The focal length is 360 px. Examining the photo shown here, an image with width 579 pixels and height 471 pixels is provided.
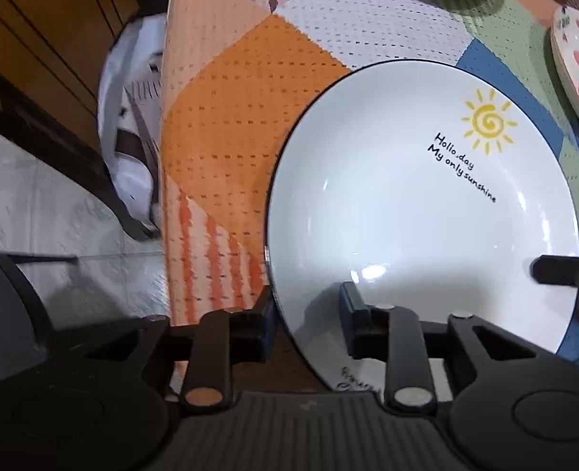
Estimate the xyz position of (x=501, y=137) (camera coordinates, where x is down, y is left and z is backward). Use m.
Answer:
(-0.061, -0.135, -0.193)

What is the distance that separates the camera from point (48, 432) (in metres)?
0.046

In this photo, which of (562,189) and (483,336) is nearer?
(483,336)

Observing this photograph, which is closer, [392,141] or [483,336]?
[483,336]

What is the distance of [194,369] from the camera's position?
0.239 ft

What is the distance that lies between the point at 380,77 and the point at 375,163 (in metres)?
0.047

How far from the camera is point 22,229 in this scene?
85.4cm

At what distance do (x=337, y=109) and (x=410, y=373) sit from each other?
0.136 metres

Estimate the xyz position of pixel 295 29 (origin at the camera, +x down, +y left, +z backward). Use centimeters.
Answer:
(-13.6, -0.3, -20.9)

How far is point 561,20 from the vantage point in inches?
9.47

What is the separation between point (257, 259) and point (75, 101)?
36.5 cm

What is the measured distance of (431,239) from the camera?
0.189m

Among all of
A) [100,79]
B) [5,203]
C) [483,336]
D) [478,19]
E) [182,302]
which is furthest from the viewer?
[5,203]

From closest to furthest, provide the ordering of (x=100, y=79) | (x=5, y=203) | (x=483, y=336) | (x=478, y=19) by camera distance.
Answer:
1. (x=483, y=336)
2. (x=478, y=19)
3. (x=100, y=79)
4. (x=5, y=203)

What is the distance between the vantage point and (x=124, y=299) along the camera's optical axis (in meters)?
0.900

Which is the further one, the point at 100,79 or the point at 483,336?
the point at 100,79

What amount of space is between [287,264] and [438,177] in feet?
0.350

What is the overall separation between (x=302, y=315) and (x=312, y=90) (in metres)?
0.132

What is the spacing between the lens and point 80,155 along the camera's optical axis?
36.8 cm

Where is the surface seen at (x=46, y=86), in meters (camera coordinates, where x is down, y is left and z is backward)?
(-0.155, 0.267, -0.296)

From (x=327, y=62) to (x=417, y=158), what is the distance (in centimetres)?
8.4

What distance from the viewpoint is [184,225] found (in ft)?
0.583

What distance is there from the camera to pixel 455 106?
0.607 ft
